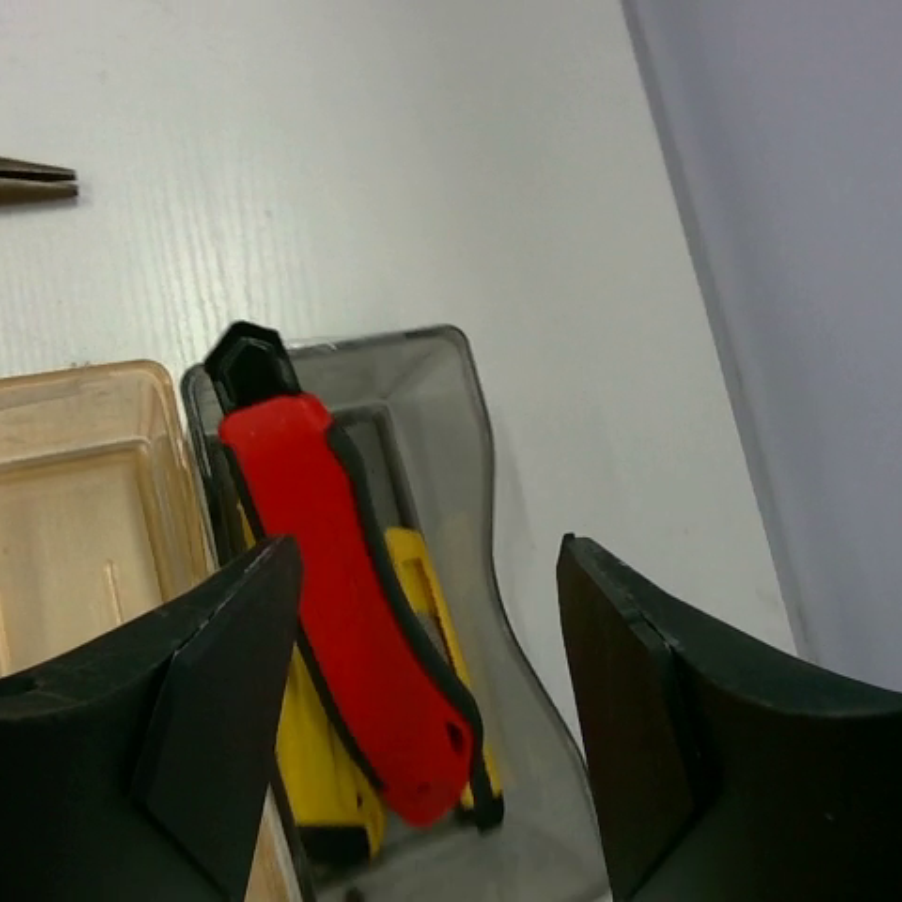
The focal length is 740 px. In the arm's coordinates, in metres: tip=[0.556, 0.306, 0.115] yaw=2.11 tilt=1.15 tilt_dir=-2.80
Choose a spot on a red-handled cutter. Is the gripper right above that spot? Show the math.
Red-handled cutter: pixel (348, 604)
Going straight down, the gripper lands at: (352, 571)
Error right in the image ~ 0.001 m
Error up in the image ~ -0.009 m
Image right, in the arm's axes = (cos(yaw), sin(yaw)) = (cos(2.11), sin(2.11)) = (-0.513, 0.858)
Image up, in the arm's axes = (-sin(yaw), cos(yaw)) = (-0.858, -0.513)
Move = error right * image right + error up * image up = 0.001 * (-0.513, 0.858) + (-0.009) * (-0.858, -0.513) = (0.007, 0.005) m
Goal = tip + move = (0.556, 0.306) + (0.007, 0.005) = (0.563, 0.311) m
Distance to move = sqrt(0.007**2 + 0.005**2) = 0.009 m
Lined up (within 0.02 m)? 0.009 < 0.02, so yes
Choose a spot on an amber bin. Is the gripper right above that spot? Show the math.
Amber bin: pixel (19, 399)
Going straight down, the gripper lands at: (352, 571)
Error right in the image ~ -0.081 m
Error up in the image ~ 0.036 m
Image right, in the arm's axes = (cos(yaw), sin(yaw)) = (cos(2.11), sin(2.11)) = (-0.513, 0.858)
Image up, in the arm's axes = (-sin(yaw), cos(yaw)) = (-0.858, -0.513)
Move = error right * image right + error up * image up = -0.081 * (-0.513, 0.858) + 0.036 * (-0.858, -0.513) = (0.011, -0.088) m
Goal = tip + move = (0.556, 0.306) + (0.011, -0.088) = (0.567, 0.218) m
Distance to move = sqrt(0.011**2 + (-0.088)**2) = 0.089 m
Lined up (within 0.02 m)? 0.089 >= 0.02, so no
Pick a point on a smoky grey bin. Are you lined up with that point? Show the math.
Smoky grey bin: pixel (480, 433)
Going straight down, the gripper lands at: (352, 571)
Error right in the image ~ 0.037 m
Error up in the image ~ 0.040 m
Image right, in the arm's axes = (cos(yaw), sin(yaw)) = (cos(2.11), sin(2.11)) = (-0.513, 0.858)
Image up, in the arm's axes = (-sin(yaw), cos(yaw)) = (-0.858, -0.513)
Move = error right * image right + error up * image up = 0.037 * (-0.513, 0.858) + 0.040 * (-0.858, -0.513) = (-0.053, 0.011) m
Goal = tip + move = (0.556, 0.306) + (-0.053, 0.011) = (0.503, 0.317) m
Distance to move = sqrt((-0.053)**2 + 0.011**2) = 0.054 m
Lined up (within 0.02 m)? 0.054 >= 0.02, so no
